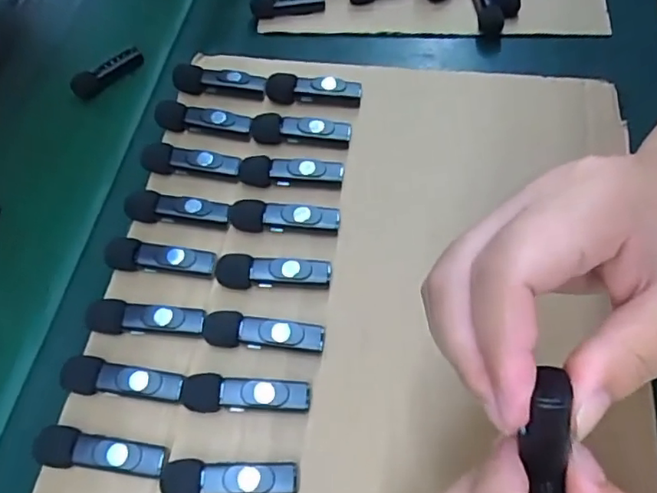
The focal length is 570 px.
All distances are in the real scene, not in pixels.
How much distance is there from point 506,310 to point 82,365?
230 millimetres

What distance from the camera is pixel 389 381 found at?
306 mm

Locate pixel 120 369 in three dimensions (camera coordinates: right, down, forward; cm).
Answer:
(-10.9, 6.4, 29.8)

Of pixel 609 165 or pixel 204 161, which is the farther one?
pixel 204 161

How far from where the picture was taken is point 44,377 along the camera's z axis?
36.7 centimetres

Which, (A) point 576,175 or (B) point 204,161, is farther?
(B) point 204,161

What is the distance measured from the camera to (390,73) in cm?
40.7

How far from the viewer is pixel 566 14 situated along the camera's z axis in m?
0.476

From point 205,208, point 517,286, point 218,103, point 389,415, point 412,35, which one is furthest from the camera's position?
point 412,35

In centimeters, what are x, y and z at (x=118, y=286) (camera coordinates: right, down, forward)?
(-12.6, 2.4, 34.0)

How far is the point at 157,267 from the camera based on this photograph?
0.326m

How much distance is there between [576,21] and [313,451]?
40.1 centimetres

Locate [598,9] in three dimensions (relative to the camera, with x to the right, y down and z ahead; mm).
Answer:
(223, -196, 480)

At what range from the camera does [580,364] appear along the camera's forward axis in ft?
0.559

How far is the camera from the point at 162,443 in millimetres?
291

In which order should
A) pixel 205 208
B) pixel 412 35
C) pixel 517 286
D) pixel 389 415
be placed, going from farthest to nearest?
pixel 412 35, pixel 205 208, pixel 389 415, pixel 517 286

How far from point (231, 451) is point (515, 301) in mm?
184

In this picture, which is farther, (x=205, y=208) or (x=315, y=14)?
(x=315, y=14)

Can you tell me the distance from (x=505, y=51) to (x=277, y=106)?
0.689ft

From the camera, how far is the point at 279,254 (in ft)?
1.140

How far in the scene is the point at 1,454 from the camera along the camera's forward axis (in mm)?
344

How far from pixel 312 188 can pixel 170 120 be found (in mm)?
110
